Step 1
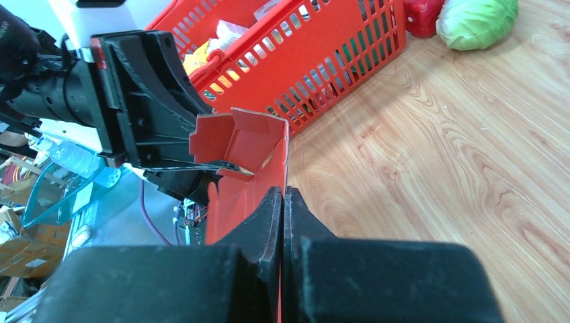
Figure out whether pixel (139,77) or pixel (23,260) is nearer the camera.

Pixel (139,77)

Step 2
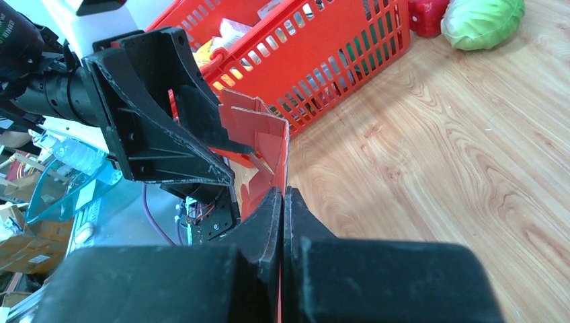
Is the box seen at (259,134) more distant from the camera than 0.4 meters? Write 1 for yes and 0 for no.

0

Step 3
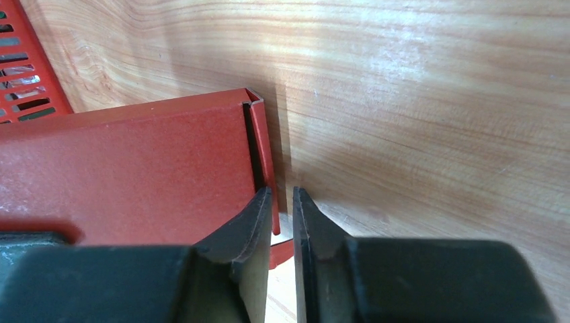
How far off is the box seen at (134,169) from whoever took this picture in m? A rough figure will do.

Approx. 0.12 meters

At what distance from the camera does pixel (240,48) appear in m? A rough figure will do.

Approx. 0.13 meters

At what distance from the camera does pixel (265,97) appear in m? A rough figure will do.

Approx. 0.14 meters

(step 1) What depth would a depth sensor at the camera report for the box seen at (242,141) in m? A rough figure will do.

Approx. 0.19 meters

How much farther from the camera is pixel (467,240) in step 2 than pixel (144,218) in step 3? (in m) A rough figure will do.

0.20 meters

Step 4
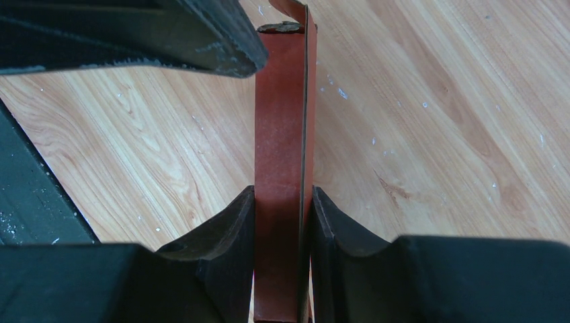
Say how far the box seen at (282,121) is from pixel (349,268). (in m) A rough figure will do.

Approx. 0.08 meters

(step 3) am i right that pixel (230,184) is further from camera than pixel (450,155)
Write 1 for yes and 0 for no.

1

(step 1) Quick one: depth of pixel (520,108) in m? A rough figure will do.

Approx. 0.38 meters

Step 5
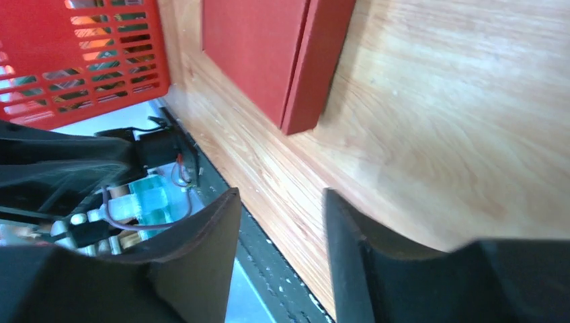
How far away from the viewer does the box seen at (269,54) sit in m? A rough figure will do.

Approx. 0.16 meters

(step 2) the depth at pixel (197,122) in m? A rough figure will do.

Approx. 0.26 meters

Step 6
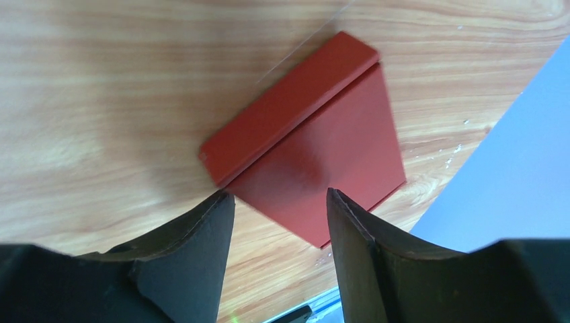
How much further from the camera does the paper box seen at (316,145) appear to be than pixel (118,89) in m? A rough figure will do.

Approx. 0.03 meters

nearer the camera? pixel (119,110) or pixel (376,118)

Pixel (119,110)

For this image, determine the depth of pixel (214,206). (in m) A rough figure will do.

Approx. 0.11 meters

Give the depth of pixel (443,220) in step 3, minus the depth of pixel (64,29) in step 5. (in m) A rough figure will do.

-0.25 meters

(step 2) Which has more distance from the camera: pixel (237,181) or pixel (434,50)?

Pixel (237,181)

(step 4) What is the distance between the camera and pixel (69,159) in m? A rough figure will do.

Approx. 0.22 meters

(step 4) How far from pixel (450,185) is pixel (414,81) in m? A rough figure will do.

Approx. 0.07 meters

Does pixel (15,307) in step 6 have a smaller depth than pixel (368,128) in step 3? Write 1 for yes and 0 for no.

1

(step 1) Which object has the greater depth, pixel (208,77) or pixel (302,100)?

Pixel (302,100)

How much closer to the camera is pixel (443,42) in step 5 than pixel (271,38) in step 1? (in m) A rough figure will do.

0.28 meters

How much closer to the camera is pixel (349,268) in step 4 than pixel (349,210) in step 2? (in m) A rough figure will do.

0.39 meters

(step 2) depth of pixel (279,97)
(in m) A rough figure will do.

Approx. 0.47 meters

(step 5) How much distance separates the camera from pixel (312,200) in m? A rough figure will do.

Approx. 0.21 meters

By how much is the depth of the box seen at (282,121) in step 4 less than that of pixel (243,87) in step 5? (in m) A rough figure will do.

0.08 meters

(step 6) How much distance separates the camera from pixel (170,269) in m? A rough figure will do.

Approx. 0.07 meters

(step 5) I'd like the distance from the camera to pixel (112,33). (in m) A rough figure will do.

Approx. 0.39 meters

